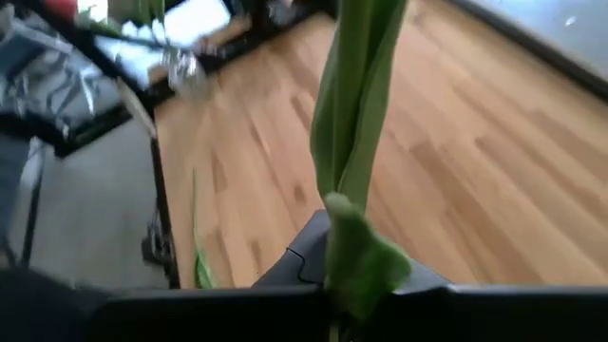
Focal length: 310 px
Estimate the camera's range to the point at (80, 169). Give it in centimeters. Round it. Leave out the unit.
221

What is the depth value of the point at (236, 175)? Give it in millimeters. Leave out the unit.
607

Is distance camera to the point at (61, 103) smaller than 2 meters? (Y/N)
N

